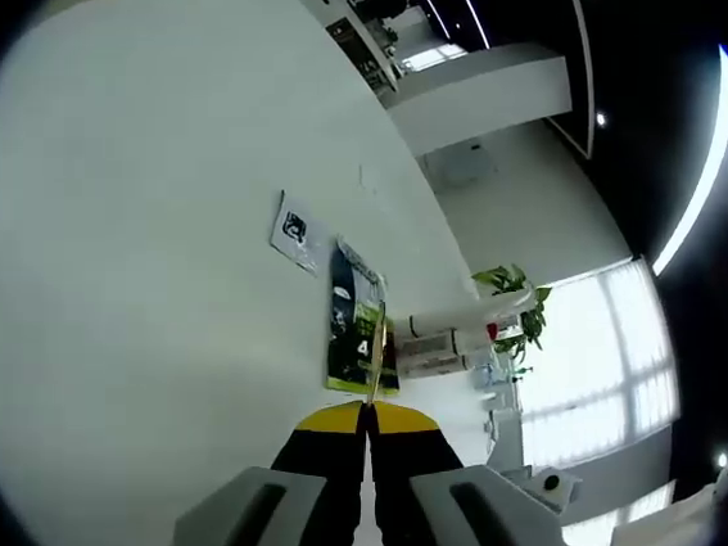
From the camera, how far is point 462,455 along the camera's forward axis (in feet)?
1.722

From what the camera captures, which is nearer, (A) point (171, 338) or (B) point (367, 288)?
(A) point (171, 338)

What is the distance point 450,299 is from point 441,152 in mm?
3231

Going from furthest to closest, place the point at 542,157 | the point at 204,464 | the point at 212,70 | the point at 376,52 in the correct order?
the point at 542,157 > the point at 376,52 > the point at 212,70 > the point at 204,464

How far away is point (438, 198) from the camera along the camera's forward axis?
10.336ft

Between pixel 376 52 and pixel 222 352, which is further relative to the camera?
pixel 376 52

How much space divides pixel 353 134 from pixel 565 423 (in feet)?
8.570

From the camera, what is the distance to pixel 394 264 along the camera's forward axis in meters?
0.427

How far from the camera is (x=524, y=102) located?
198.7 centimetres

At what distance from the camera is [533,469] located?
1.537m

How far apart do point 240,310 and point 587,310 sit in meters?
2.801

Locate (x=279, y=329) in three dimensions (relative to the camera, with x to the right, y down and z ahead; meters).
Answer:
(-0.060, 0.040, 0.184)

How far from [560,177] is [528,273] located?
52.12 inches

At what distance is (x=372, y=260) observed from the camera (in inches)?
14.11

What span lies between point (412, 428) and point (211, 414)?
108 mm

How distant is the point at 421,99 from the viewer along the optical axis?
2159mm

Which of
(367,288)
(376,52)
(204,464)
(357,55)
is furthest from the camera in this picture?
(357,55)

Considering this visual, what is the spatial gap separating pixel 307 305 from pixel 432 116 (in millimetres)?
2718

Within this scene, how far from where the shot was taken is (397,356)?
311 mm

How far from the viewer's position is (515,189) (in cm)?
267.1

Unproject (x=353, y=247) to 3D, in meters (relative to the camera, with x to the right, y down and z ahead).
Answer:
(-0.012, -0.030, 0.321)

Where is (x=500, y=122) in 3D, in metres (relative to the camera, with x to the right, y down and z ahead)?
(1.417, -1.576, 2.260)

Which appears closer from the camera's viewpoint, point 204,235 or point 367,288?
point 204,235
